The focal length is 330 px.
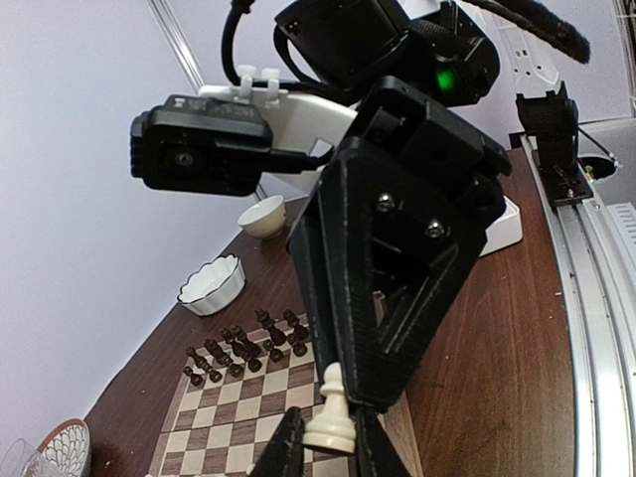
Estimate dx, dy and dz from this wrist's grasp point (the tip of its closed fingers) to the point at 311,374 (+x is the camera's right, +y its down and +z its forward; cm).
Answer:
(-1.7, 7.4, 22.9)

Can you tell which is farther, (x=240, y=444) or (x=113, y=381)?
(x=113, y=381)

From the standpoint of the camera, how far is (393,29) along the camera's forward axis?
0.152 metres

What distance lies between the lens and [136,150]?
0.351ft

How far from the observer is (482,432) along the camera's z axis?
8.57 inches

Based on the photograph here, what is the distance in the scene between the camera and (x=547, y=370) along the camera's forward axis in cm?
23.1

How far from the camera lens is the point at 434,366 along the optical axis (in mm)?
295

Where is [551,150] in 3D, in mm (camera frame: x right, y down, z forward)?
(337, -148, 413)

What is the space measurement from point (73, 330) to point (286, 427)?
0.645 metres

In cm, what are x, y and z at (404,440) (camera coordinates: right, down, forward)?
(5.9, 14.7, 22.2)

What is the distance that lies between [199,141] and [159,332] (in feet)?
2.005

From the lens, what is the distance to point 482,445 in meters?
0.209

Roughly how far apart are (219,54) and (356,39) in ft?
2.647

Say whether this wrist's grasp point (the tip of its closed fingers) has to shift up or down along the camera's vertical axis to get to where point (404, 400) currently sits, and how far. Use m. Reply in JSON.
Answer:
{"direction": "down", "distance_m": 0.082}

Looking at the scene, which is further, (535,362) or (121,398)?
(121,398)

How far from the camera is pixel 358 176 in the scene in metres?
0.109

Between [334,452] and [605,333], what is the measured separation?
0.285m

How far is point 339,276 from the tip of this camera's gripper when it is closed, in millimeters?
45

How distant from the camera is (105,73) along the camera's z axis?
1.981ft

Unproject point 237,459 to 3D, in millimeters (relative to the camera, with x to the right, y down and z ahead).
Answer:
(-85, 197, 263)

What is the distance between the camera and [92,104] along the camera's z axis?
1.900 ft

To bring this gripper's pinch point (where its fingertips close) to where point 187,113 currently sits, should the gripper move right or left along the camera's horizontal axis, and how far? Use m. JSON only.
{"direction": "left", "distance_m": 0.051}

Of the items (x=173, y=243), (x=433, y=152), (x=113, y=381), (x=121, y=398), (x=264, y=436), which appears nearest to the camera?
(x=433, y=152)

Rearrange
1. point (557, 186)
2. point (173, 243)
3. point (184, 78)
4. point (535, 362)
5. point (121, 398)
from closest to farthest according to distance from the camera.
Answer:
point (535, 362) < point (557, 186) < point (121, 398) < point (173, 243) < point (184, 78)

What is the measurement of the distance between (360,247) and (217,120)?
0.221 feet

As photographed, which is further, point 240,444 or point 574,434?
point 240,444

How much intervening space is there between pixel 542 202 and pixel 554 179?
49 mm
